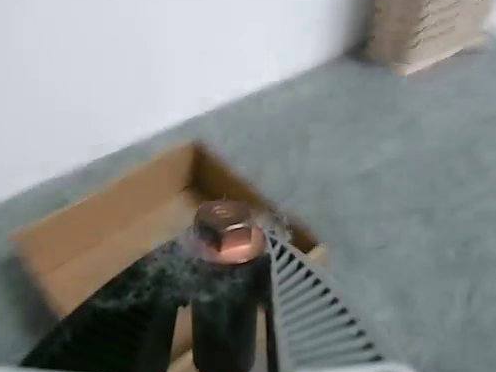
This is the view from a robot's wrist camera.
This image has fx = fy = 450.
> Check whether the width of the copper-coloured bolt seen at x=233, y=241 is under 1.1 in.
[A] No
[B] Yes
[B] Yes
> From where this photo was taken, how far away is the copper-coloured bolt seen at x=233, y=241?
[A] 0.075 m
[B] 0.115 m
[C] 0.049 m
[B] 0.115 m
